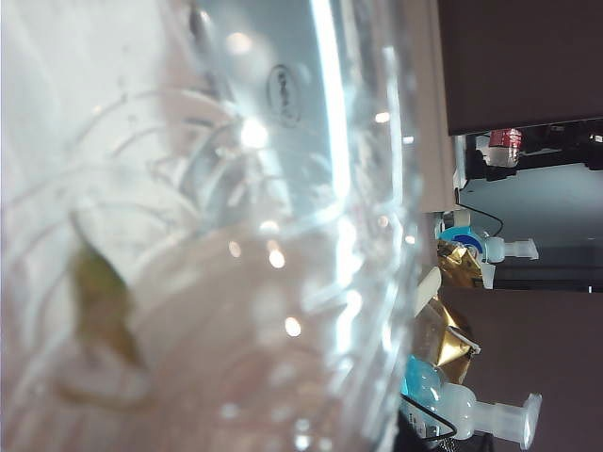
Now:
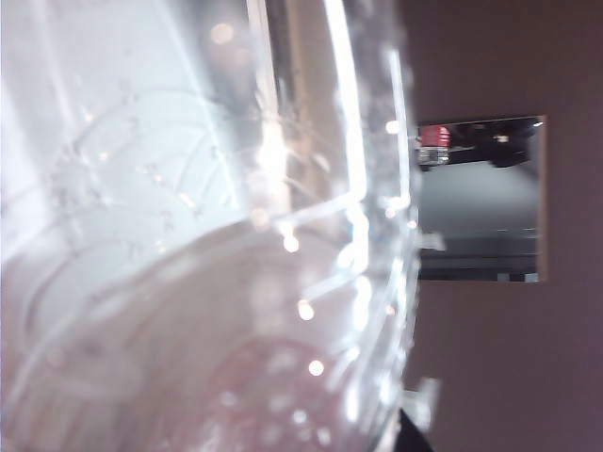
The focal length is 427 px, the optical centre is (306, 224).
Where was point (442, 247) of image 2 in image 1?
[536, 255]
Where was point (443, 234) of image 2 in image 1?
[534, 242]
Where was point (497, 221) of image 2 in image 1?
[595, 227]
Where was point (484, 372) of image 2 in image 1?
[579, 389]
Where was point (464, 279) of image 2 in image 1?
[557, 289]
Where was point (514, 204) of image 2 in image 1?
out of view
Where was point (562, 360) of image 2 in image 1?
out of view
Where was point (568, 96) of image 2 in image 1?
out of view
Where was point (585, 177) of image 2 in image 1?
out of view
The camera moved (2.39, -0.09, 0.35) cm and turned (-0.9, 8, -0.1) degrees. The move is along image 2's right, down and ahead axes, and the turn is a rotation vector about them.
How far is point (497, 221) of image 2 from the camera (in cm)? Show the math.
In image 1: (595, 227)
Lens distortion: small
Corrected for the turn = (595, 227) rotated by (0.9, -8, 0.1) degrees = (515, 221)
Shift in x = 515 - 497 = 18 px
Pixels from centre = 515 - 306 = 209 px
Depth = (focal length * move right - pixels from centre * move ahead) / shift = (427 * 2.39 - 209 * 0.35) / 18 = (1020.53 - 73.15) / 18 = 947.38 / 18 = 52.6 cm
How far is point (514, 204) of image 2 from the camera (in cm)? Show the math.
In image 1: out of view, so can't triangulate
Estimated depth: about 50.8 cm
